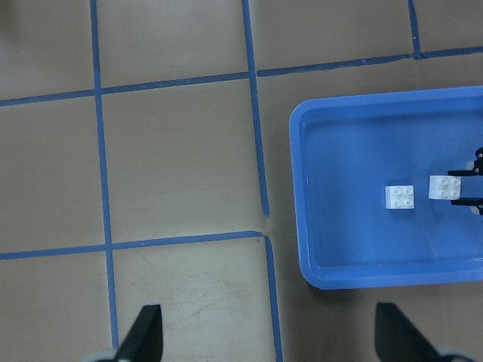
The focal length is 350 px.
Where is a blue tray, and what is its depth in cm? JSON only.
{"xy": [358, 145], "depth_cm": 51.4}
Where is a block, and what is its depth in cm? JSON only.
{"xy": [400, 196], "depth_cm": 48.8}
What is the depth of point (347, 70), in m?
0.52
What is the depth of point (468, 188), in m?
0.50
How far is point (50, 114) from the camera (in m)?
0.54
